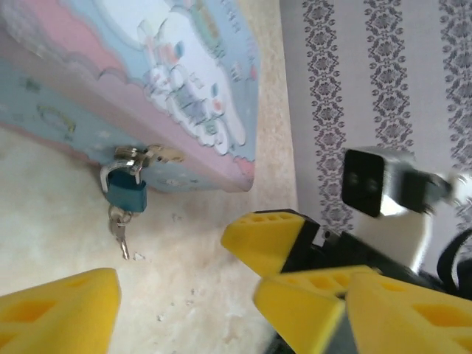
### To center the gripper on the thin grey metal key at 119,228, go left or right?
From what I can see, left.

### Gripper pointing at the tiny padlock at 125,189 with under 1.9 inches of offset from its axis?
no

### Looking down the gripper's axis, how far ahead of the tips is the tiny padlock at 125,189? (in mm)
Roughly 78 millimeters.

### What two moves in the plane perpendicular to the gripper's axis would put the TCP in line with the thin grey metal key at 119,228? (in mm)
Shift 76 millimeters to the left and 41 millimeters down.

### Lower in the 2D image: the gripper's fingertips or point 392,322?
Point 392,322 is lower in the 2D image.

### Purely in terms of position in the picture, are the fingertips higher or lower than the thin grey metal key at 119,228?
In the picture, the fingertips appear lower than the thin grey metal key at 119,228.

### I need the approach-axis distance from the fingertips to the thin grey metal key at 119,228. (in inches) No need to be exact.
Roughly 3 inches.

